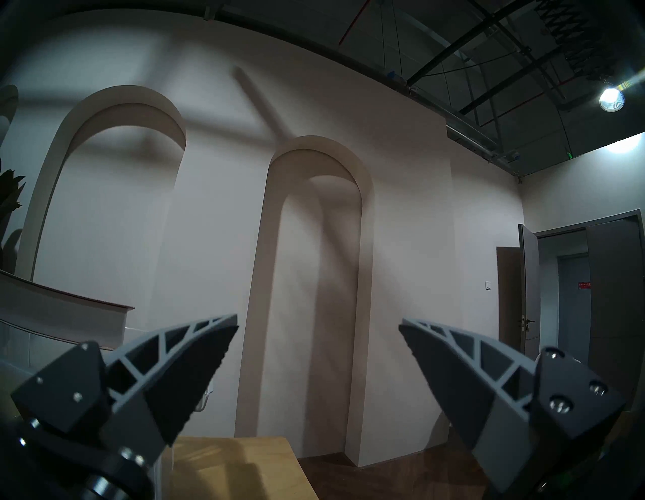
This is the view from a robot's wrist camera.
### Can you tell how much farther the camera is from the point at (492, 310) than from the point at (364, 356)? Measure in m. A rough figure will do. Answer in a sentence.
From the viewpoint, the point at (492, 310) is farther than the point at (364, 356) by approximately 0.9 m.

### Can you tell how much farther the camera is from the point at (487, 110) than from the point at (262, 162)? Measure in m. A rough figure will do. Answer in a sentence.
From the viewpoint, the point at (487, 110) is farther than the point at (262, 162) by approximately 2.0 m.

### Can you tell how much farther the camera is from the point at (348, 39) than from the point at (129, 320)? Measure in m. A rough figure will do. Answer in a sentence.
From the viewpoint, the point at (348, 39) is farther than the point at (129, 320) by approximately 2.0 m.

### In this picture, how far from the camera is the point at (470, 70)? Measure in m. A rough figure will do. Tell me briefly.
The camera depth at the point at (470, 70) is 3.4 m.

### Let me check the distance from the point at (129, 320) to the point at (262, 162). Measure in m. A rough figure will do. Answer in a sentence.
The actual distance between the point at (129, 320) and the point at (262, 162) is close to 1.2 m.

### dist the point at (364, 356) to the point at (470, 70)? Measure in m. A rough figure will do. Answer in a sentence.
The point at (364, 356) and the point at (470, 70) sit about 4.6 m from each other.

### What's the as-the-crow-flies distance from the point at (487, 110) to the point at (348, 39)? Measure in m. A rough figure will do. Answer in a sentence.
From the point at (487, 110) to the point at (348, 39) it is 2.5 m.

